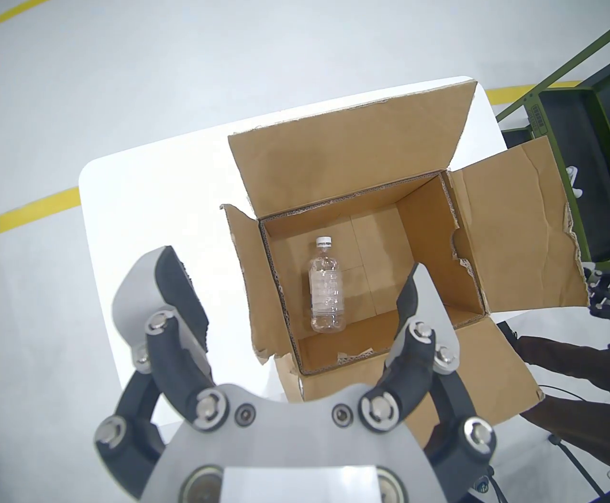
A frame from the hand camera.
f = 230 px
<question>In terms of depth, which comes first from the camera: the surface at <98, 181> or the surface at <527, 432>? Tell me briefly.</question>
<answer>The surface at <98, 181> is nearer the lens.</answer>
<question>Compute the depth of the bottle at <326, 290> in camera coordinates. Round it. Tell me briefly.</question>
<answer>Approximately 43cm.</answer>
<question>need distance the surface at <527, 432> to the box at <429, 230>
Round it. Tell me briefly.</question>
<answer>Straight line: 166cm.</answer>
<question>Depth-wise, the box at <429, 230> or the surface at <94, 52>: which comes first? Tell me briefly.</question>
<answer>The box at <429, 230> sits closer.</answer>
